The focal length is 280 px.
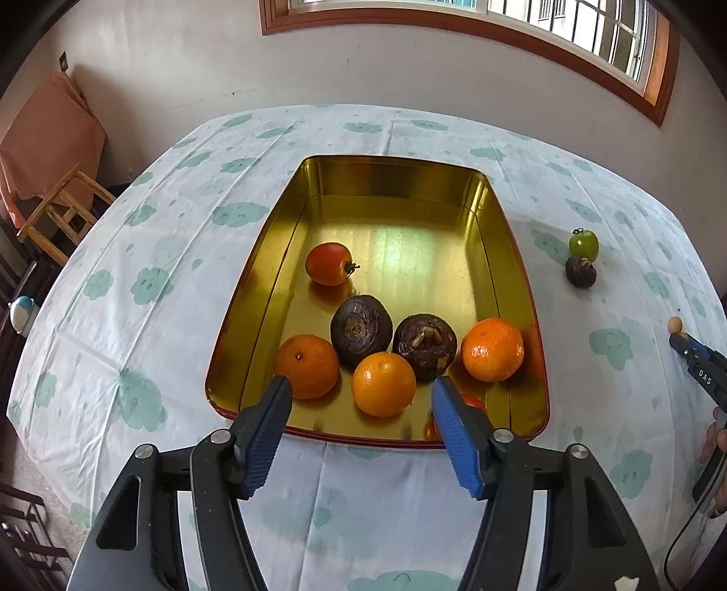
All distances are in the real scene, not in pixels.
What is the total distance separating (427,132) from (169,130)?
1.417m

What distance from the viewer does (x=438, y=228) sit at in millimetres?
243

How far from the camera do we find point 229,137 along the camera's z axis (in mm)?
395

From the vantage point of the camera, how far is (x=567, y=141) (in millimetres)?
649

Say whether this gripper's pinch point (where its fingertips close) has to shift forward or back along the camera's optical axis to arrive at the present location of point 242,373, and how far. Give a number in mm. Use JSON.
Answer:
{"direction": "forward", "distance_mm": 27}

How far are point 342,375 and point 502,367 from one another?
9.5 centimetres

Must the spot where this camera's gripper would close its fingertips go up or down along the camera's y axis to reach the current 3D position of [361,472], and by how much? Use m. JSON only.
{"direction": "down", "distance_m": 0.056}

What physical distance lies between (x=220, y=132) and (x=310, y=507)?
1.949 ft

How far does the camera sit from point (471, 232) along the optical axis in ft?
0.792

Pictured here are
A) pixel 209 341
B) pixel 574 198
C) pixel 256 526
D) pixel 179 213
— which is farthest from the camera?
pixel 574 198

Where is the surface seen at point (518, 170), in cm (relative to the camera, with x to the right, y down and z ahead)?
(22.8, -20.1, 32.4)

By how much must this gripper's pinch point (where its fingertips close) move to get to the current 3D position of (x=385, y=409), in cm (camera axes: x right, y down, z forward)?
(1.2, 1.7, 0.6)

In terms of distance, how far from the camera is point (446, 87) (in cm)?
66.9

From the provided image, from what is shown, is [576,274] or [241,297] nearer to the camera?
[241,297]

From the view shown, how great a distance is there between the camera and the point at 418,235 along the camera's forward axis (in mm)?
238

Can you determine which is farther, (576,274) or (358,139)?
(358,139)

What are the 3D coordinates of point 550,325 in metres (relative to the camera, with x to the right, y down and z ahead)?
(0.151, 0.013, 0.188)

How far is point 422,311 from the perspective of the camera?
0.640ft

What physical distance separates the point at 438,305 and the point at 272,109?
55.3 centimetres

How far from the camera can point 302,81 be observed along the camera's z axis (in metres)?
0.755

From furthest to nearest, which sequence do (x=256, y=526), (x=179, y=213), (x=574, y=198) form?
(x=574, y=198) → (x=179, y=213) → (x=256, y=526)

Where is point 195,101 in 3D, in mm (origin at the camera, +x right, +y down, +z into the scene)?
(-760, -951, 842)

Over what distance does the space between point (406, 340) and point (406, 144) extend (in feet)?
1.045

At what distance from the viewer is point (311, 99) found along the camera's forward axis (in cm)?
81.4

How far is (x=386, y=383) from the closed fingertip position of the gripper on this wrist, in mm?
13

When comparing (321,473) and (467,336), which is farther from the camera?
(467,336)

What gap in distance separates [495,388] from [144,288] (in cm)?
30.8
